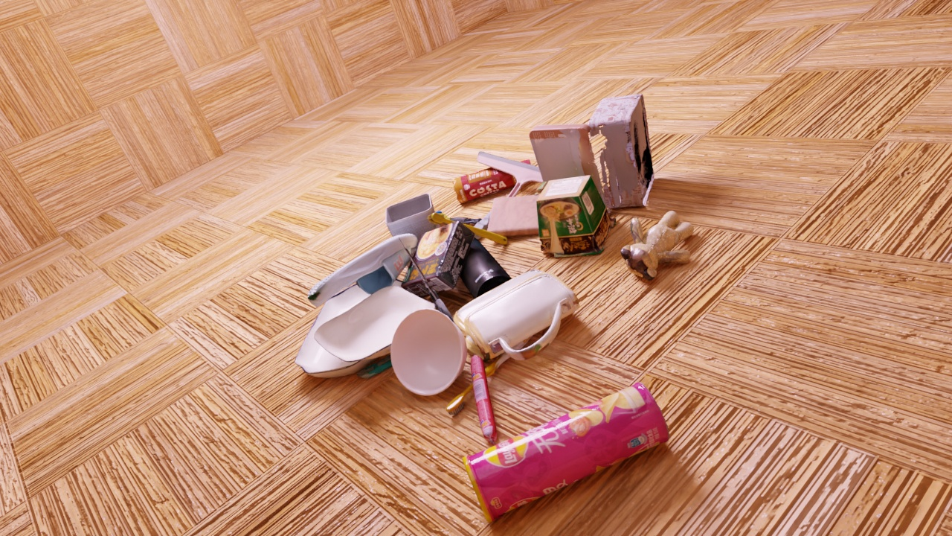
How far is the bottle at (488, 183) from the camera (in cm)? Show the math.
Opposite edges: (456, 195), (513, 176)
Actual size ≈ 13.0 cm
Size in the image = sqrt((513 - 456)^2 + (195 - 176)^2) = 60 px
Focal length ≈ 680 px
Distance = focal length * actual size / size in the image = 680 * 13.0 / 60 = 147.3 cm
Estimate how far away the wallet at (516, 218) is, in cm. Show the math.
Opposite edges: (489, 216), (537, 216)
Actual size ≈ 9.2 cm
Size in the image = 537 - 489 = 48 px
Distance = focal length * actual size / size in the image = 680 * 9.2 / 48 = 130.3 cm
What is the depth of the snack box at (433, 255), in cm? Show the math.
Opposite edges: (453, 221), (424, 297)
Actual size ≈ 13.6 cm
Size in the image = sqrt((453 - 424)^2 + (297 - 221)^2) = 81 px
Distance = focal length * actual size / size in the image = 680 * 13.6 / 81 = 114.2 cm
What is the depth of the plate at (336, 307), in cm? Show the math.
Opposite edges: (369, 294), (305, 372)
Actual size ≈ 16.9 cm
Size in the image = sqrt((369 - 305)^2 + (372 - 294)^2) = 101 px
Distance = focal length * actual size / size in the image = 680 * 16.9 / 101 = 113.8 cm
